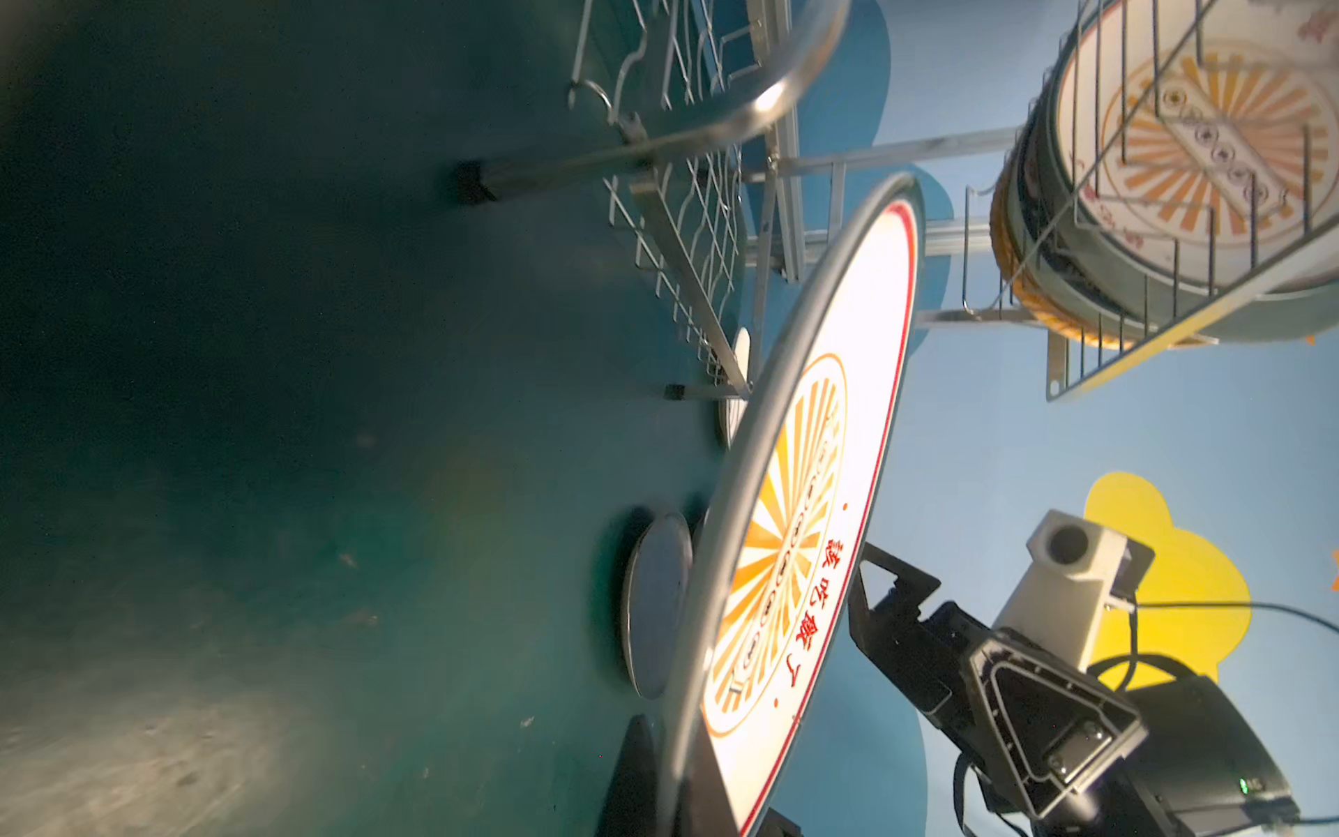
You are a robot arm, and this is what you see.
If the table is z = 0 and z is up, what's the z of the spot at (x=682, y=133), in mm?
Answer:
Relative to the table, the height of the spot at (x=682, y=133) is 96 millimetres.
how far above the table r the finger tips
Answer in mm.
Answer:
The tool tip's height over the table is 124 millimetres.
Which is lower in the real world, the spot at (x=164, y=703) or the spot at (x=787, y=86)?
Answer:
The one that's lower is the spot at (x=164, y=703).
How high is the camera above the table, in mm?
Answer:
The camera is 152 millimetres above the table.
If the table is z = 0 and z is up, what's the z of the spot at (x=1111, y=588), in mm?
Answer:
The spot at (x=1111, y=588) is 299 millimetres above the table.
